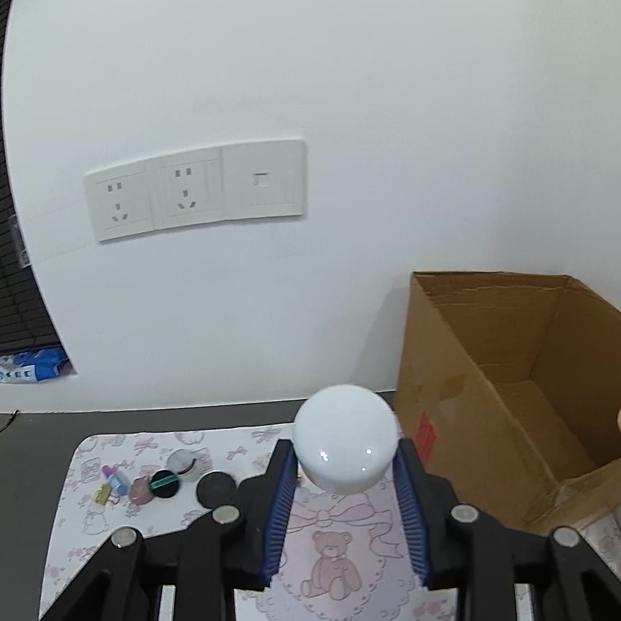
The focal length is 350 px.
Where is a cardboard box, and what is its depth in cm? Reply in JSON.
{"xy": [520, 371], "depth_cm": 54.9}
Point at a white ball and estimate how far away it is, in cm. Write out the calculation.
Pixel: (344, 430)
Opposite edges: (313, 394), (377, 480)
Apparent size = sqrt((377 - 313)**2 + (480 - 394)**2) = 107 px
Actual size ~ 3.6 cm
Distance = focal length * actual size / apparent size = 350 * 3.6 / 107 = 11.8 cm
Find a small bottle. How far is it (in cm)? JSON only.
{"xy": [115, 478], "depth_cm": 38.3}
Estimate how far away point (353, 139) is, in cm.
31.2
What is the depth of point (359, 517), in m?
0.391
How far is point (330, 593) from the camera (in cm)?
31.5
